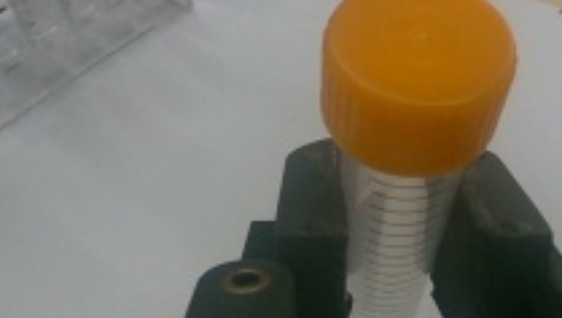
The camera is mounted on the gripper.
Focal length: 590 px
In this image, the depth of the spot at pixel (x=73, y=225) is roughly 27 centimeters.
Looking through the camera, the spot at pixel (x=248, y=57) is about 34 centimeters away.
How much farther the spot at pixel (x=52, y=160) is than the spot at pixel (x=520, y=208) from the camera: 22 centimeters.
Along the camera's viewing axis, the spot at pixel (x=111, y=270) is 25 centimeters out.
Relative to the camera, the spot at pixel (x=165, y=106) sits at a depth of 32 centimeters.
